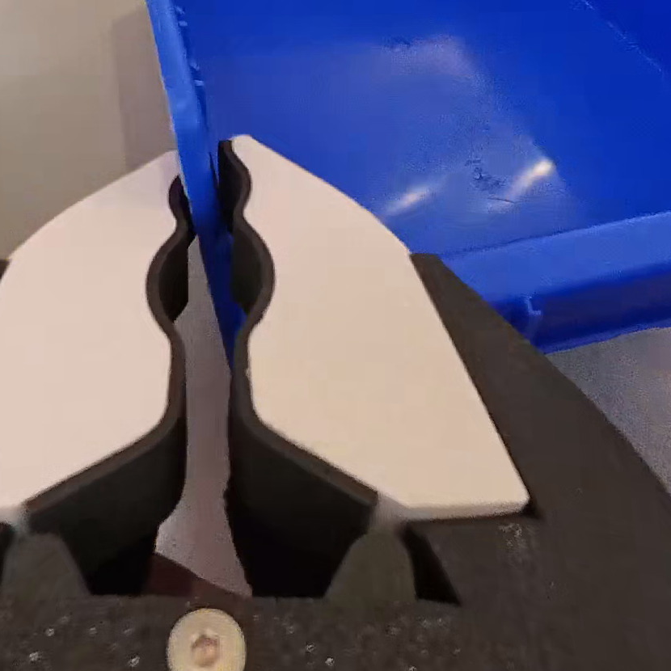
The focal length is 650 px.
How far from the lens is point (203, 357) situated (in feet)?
0.771

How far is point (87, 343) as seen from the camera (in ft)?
0.257

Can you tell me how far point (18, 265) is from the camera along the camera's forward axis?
0.283 ft

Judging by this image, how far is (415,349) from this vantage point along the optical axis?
0.085 m

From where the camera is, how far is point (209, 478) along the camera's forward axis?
217 mm

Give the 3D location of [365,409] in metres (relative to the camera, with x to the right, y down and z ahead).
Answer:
(0.002, 0.007, 0.078)

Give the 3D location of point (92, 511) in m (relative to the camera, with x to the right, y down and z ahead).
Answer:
(-0.025, 0.017, 0.069)

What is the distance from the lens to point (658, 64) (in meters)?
0.267

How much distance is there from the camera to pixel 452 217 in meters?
0.225

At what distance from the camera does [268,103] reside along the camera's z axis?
9.44 inches

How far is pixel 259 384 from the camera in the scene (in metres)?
0.078

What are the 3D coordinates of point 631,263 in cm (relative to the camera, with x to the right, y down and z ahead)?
(5.6, -1.6, 14.0)
